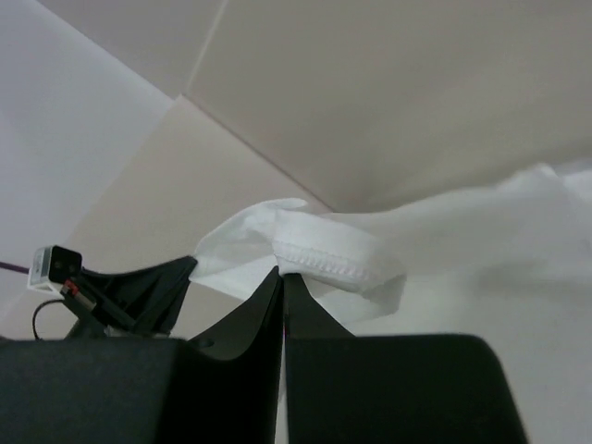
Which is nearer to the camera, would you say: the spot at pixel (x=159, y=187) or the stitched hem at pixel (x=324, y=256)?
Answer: the stitched hem at pixel (x=324, y=256)
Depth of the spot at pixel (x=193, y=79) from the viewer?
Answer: 30.2 inches
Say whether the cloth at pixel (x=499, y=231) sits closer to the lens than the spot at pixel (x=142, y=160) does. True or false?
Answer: true
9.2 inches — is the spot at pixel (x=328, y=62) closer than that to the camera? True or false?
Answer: false
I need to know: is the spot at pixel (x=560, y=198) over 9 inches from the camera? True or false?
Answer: true
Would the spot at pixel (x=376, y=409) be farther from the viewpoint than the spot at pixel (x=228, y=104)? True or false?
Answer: false
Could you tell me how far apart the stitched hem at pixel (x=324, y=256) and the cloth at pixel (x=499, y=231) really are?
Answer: 20.1 inches
